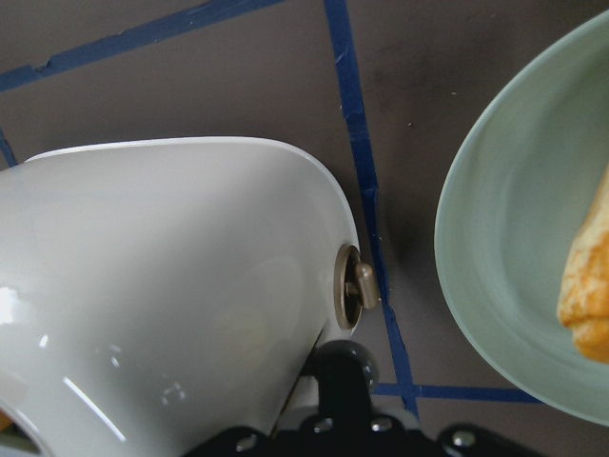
Pixel (178, 295) appears at a camera distance of 12.4 cm.
distance from pixel (178, 295) to pixel (411, 82) is roughly 14.3 cm
Comparing pixel (454, 255) with pixel (545, 52), the nearer to the camera is pixel (545, 52).
Straight-line distance, pixel (241, 40) to pixel (575, 418): 27.7 cm.
Pixel (363, 252) is at a depth of 24.7 cm.
The range offset of pixel (575, 418) beyond pixel (411, 82) is 4.9 cm.
